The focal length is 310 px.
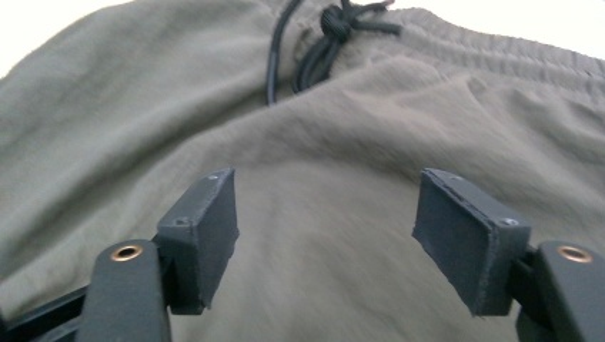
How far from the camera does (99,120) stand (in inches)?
8.55

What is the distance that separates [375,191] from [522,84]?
0.116 m

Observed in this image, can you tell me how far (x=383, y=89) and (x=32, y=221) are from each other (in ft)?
0.746

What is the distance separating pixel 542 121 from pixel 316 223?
0.139 metres

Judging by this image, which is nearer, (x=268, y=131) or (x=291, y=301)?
(x=291, y=301)

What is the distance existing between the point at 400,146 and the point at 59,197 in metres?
0.206

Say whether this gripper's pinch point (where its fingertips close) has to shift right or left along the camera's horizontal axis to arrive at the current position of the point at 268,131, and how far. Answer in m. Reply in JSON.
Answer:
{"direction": "left", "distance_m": 0.029}

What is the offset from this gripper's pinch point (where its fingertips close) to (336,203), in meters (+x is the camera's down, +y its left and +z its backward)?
(0.011, -0.010, -0.057)

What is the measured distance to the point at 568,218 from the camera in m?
0.140

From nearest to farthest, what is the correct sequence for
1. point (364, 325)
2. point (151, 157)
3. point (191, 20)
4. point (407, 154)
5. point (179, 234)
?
1. point (179, 234)
2. point (364, 325)
3. point (407, 154)
4. point (151, 157)
5. point (191, 20)

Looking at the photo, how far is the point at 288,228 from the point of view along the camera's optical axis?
0.164 metres

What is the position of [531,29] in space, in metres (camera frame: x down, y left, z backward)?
(-0.101, -0.164, -0.220)

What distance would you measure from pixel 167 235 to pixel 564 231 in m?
0.165

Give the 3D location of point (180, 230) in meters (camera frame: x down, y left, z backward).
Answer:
(0.013, 0.027, -0.068)

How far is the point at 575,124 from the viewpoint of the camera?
0.168 m

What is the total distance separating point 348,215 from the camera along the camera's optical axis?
165 millimetres

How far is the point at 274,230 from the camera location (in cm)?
16.6

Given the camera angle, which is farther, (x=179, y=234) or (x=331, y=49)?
(x=331, y=49)

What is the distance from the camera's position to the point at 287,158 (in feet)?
0.608

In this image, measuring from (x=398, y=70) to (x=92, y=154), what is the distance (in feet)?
0.663

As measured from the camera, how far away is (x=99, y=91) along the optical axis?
0.225 m

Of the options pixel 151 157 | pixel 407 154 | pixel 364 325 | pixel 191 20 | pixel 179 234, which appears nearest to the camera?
pixel 179 234

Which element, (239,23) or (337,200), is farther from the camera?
(239,23)

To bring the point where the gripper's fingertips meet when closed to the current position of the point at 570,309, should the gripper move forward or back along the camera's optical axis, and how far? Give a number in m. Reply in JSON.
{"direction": "back", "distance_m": 0.060}

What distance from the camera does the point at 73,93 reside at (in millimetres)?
222

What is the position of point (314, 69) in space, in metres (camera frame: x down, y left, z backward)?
(-0.071, -0.009, -0.216)

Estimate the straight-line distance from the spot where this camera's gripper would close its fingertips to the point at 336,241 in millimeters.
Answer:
53
